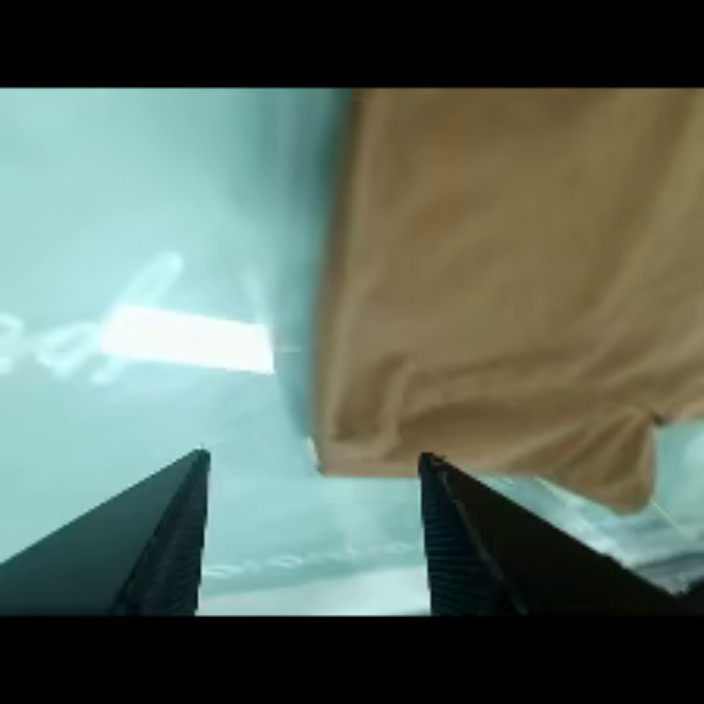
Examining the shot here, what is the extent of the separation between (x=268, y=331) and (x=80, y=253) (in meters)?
0.070

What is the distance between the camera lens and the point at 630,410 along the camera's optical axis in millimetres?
416

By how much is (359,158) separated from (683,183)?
157 millimetres

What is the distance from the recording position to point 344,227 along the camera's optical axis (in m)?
0.231

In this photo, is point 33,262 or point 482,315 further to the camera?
point 482,315

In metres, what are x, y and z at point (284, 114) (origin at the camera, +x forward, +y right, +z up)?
(0.198, -0.011, 0.065)

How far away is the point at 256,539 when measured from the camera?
0.324m

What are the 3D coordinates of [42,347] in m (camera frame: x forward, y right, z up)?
(0.210, -0.079, 0.005)

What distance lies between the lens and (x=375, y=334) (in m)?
0.270

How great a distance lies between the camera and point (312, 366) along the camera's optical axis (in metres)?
0.268

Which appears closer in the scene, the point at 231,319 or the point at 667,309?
the point at 231,319

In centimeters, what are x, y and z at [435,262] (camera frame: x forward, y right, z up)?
(25.9, 3.7, 3.5)

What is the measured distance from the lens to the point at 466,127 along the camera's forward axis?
0.749ft

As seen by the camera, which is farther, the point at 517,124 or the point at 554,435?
the point at 554,435

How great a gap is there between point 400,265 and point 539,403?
0.143 m

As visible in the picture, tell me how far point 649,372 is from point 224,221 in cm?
27.5

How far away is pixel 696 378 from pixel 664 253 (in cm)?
12.5

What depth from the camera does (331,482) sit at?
324 millimetres

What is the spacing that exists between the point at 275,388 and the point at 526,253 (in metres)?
0.107

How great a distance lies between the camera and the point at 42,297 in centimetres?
19.9

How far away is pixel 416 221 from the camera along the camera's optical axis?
0.801ft
